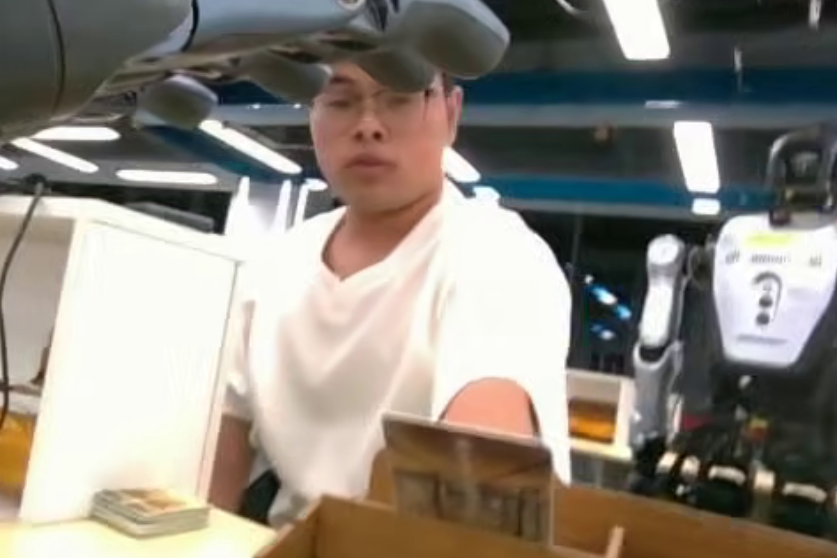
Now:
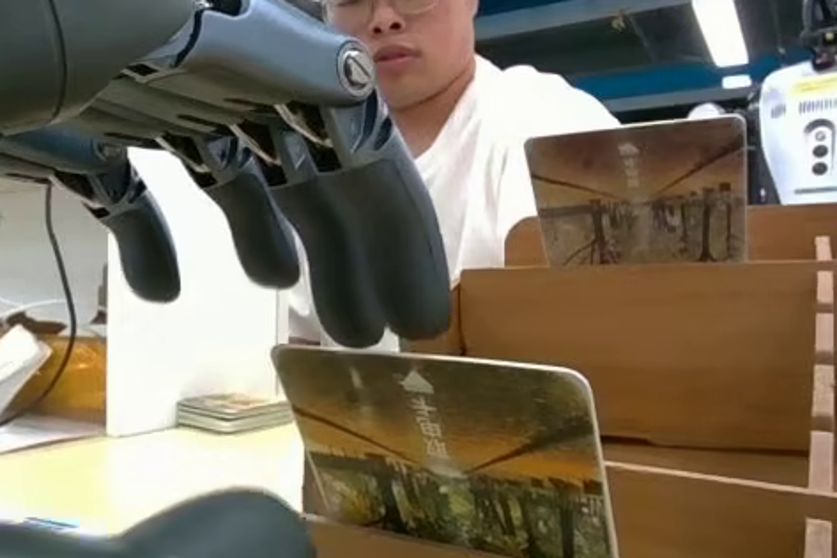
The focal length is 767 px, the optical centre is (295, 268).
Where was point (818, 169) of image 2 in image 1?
[761, 318]
